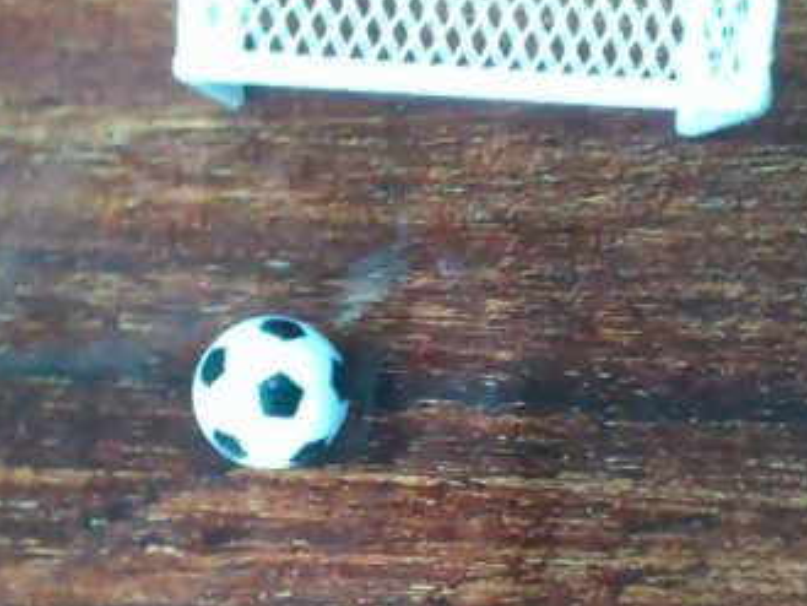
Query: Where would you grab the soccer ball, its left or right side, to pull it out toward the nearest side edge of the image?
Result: left
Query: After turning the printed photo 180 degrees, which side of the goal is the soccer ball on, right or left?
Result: right
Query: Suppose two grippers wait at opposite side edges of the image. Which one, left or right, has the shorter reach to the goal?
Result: right
